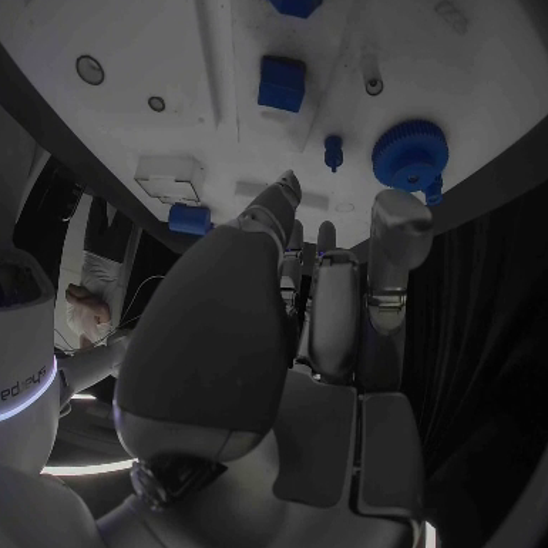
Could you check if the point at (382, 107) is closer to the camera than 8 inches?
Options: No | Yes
Yes
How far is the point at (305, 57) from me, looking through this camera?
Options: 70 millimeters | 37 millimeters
70 millimeters
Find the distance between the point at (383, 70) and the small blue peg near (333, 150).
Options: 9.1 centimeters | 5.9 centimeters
5.9 centimeters
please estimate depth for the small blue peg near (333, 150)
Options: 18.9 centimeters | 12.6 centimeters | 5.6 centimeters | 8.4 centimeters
12.6 centimeters
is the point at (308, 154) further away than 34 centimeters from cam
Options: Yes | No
No
